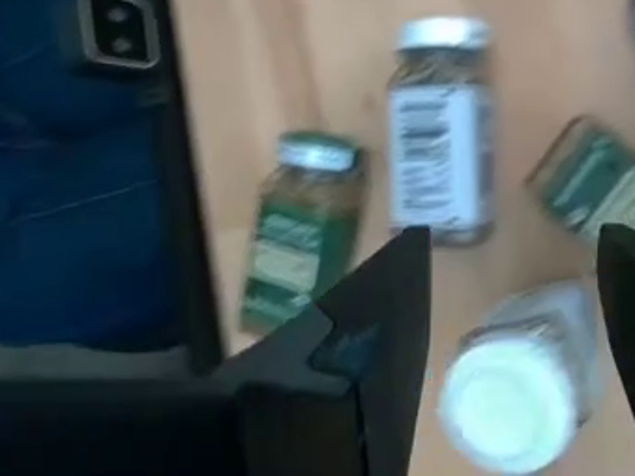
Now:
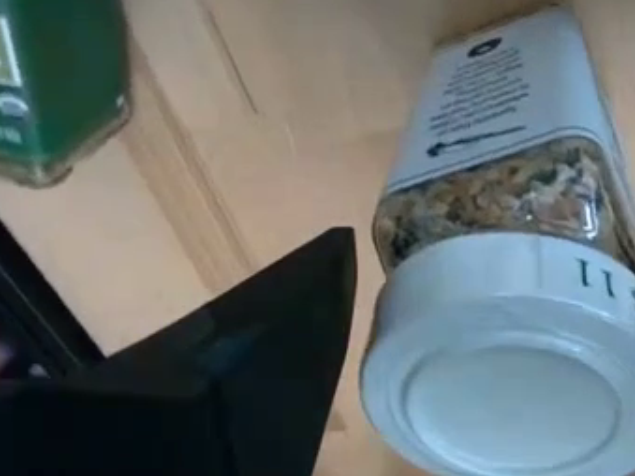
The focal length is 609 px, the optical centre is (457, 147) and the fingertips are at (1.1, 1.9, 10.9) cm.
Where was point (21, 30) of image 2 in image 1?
[320, 264]
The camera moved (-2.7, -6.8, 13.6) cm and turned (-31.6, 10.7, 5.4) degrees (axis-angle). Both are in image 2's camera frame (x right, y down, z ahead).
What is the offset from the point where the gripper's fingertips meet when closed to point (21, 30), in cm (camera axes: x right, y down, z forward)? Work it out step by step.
In image 1: (320, 264)
Lens distortion: small
Corrected for the turn = (320, 264) rotated by (31.6, -10.7, -5.4) degrees = (178, -67)
Parallax in x = 178 - 21 = 157 px
Pixels from centre = 178 - 457 = -279 px
Depth = (focal length · move right - pixels from centre · move ahead) / parallax = (609 · (-2.7) - (-279) · 13.6) / 157 = (-1644.3 - (-3794.4)) / 157 = 2150.1 / 157 = 13.7 cm
Right of the camera = (x - centre x) · depth / focal length = (21 - 457) · 13.7 / 609 = -9.8 cm
Down from the camera = (y - centre y) · depth / focal length = (30 - 147) · 13.7 / 609 = -2.6 cm
Offset = (right, down, depth) - fingertips = (-9.8, -2.6, 13.7) - (1.1, 1.9, 10.9) = (-10.9, -4.5, 2.8) cm
If I closed now, would that point be between the fingertips? no
